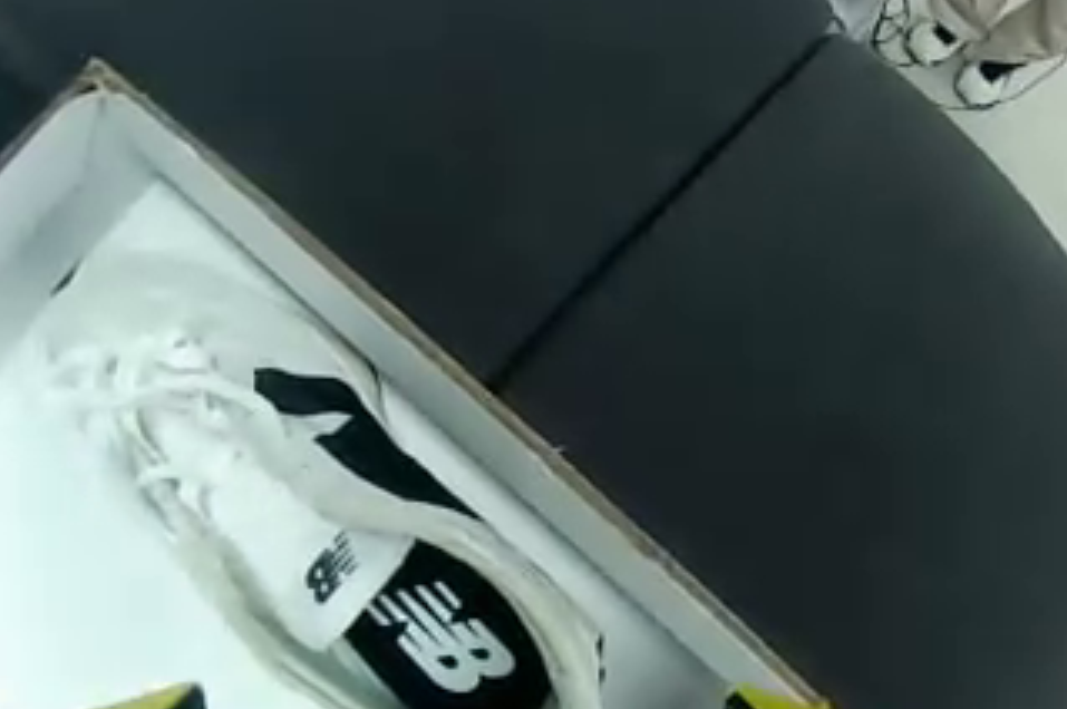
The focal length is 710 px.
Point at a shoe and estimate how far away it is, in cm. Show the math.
Position in the image: (369, 586)
Opposite edges: (231, 622), (416, 458)
Apparent span = sqrt((416 - 231)**2 + (622 - 458)**2) = 247 px
True span ~ 8.5 cm
Distance from the camera = focal length * true span / apparent span = 710 * 8.5 / 247 = 24.4 cm
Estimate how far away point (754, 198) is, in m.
0.328
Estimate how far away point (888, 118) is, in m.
0.335
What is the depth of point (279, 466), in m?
0.228
